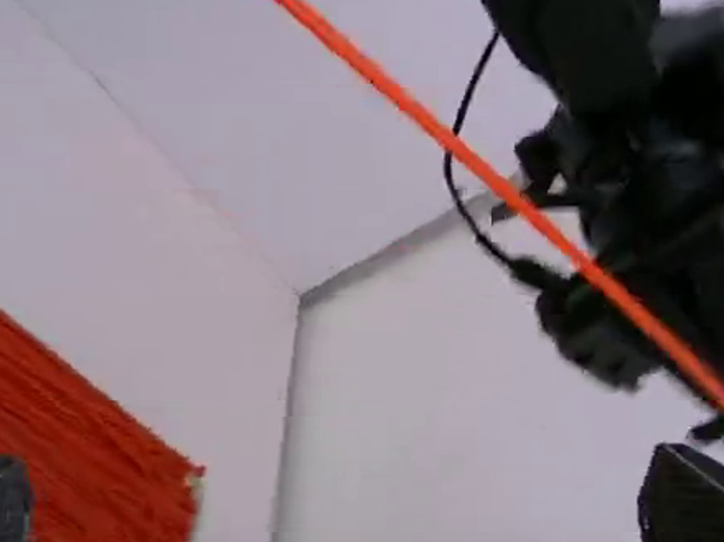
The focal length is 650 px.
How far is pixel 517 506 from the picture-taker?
0.607 meters

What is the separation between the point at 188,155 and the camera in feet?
2.891

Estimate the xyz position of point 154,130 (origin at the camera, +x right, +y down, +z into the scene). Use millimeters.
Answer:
(-281, -190, 858)

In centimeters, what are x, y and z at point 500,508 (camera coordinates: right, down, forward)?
(12.9, 22.1, 61.5)

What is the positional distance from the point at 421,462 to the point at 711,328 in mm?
537

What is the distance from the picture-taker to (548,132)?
295 mm

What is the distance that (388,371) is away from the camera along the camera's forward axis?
833mm

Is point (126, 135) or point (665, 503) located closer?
point (665, 503)

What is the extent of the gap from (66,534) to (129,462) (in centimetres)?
9.2

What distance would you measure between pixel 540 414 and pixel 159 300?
16.85 inches

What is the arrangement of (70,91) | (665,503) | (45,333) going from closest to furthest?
(665,503), (45,333), (70,91)

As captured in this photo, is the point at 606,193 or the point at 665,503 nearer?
the point at 665,503

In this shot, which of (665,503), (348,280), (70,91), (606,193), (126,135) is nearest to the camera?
(665,503)

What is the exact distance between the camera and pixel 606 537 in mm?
545

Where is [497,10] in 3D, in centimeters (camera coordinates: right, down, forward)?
(5.1, -9.9, 24.4)

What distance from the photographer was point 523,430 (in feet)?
2.167

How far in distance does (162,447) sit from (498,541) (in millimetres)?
323

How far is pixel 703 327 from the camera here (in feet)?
0.663

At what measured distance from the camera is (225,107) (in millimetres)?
842

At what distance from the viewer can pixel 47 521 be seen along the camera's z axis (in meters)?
0.473

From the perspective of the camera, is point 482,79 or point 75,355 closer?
point 75,355

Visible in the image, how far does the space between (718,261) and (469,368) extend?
1.874 ft

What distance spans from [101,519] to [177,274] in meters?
0.331
